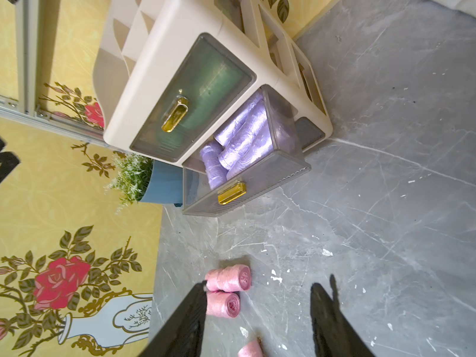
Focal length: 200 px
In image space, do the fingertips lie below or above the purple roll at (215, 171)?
Below.
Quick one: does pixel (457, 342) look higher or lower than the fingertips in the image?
Lower.
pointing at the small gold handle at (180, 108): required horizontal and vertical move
Left 8.4cm, then up 5.3cm.
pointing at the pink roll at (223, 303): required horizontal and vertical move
Left 5.1cm, then down 25.4cm.
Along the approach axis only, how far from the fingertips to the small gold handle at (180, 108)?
~17.7cm.
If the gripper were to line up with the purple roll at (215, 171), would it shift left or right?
Left.
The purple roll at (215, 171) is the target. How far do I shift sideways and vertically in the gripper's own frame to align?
Left 5.3cm, then down 3.1cm.
